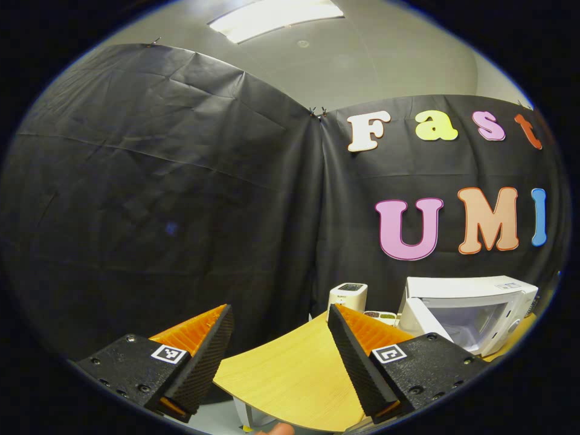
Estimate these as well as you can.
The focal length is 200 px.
What's the straight distance from the spot at column 234, row 170 over to the spot at column 191, row 353? Use centimetres. No need to be exact. -> 66 centimeters
How far into the scene is the spot at column 234, row 170, counting from the camera? Use centimetres. No need to be exact. -> 65 centimeters
Range to the spot at column 205, row 201? Use centimetres. No need to be exact. -> 55 centimeters
Depth-wise, the spot at column 191, row 353 or the spot at column 219, row 117: which comes first? -> the spot at column 191, row 353
